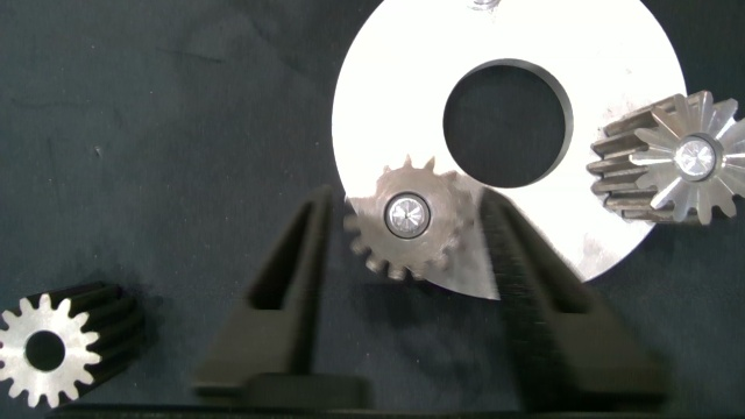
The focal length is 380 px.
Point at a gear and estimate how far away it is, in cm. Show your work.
Pixel: (406, 218)
Edges: (379, 181), (448, 264)
Span in the image = √((448 − 379)² + (264 − 181)²) = 108 px
Physical span ≈ 3.5 cm
Distance from the camera = focal length × physical span ÷ span in the image = 380 × 3.5 ÷ 108 = 12.3 cm
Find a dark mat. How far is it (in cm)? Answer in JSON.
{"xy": [176, 141], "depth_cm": 15.9}
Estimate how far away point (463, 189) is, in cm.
13.8
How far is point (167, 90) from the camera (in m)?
0.158
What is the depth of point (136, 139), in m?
0.159
